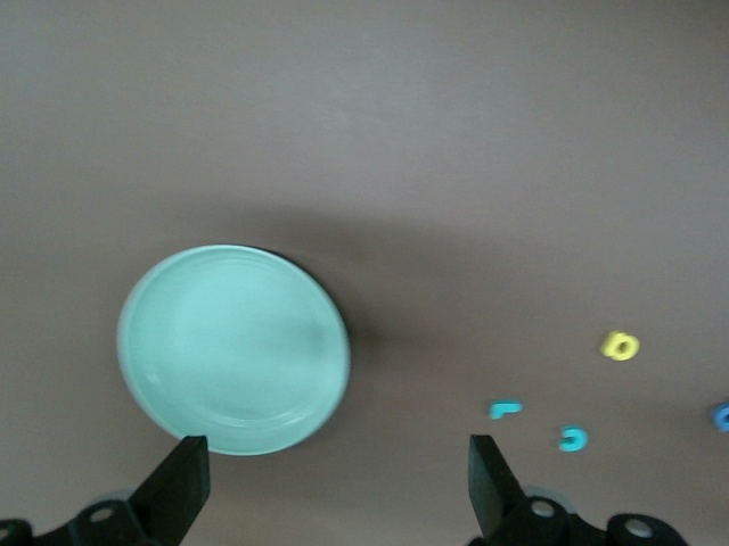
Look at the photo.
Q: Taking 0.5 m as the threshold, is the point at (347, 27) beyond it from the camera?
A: No
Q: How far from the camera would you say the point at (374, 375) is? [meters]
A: Around 0.416 m
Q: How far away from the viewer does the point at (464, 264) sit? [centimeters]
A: Around 38.8 cm
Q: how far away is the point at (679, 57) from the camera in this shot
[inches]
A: Around 13.5 in
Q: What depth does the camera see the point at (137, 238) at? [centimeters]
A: Around 38.5 cm
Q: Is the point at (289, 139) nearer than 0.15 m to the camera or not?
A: No
